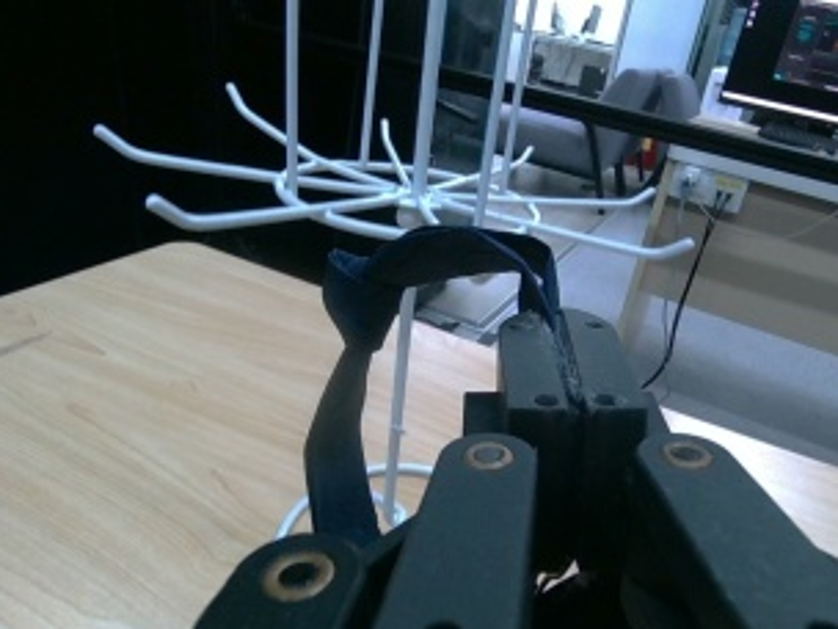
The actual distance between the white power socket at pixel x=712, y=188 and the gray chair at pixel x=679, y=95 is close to 1.845 meters.
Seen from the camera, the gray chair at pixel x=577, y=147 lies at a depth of 3.052 meters.
